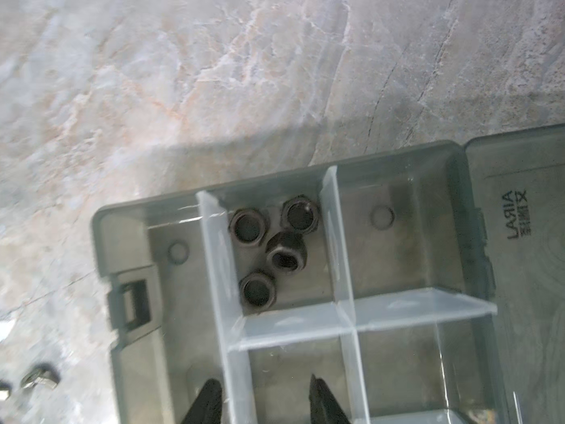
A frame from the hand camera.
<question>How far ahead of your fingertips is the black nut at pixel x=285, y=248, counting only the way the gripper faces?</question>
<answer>3.2 inches</answer>
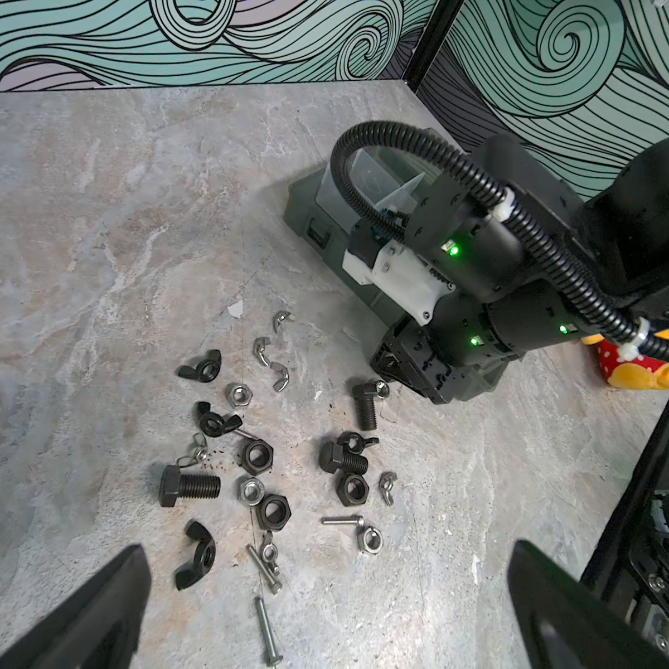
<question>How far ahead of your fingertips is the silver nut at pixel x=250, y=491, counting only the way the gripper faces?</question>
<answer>6.1 inches</answer>
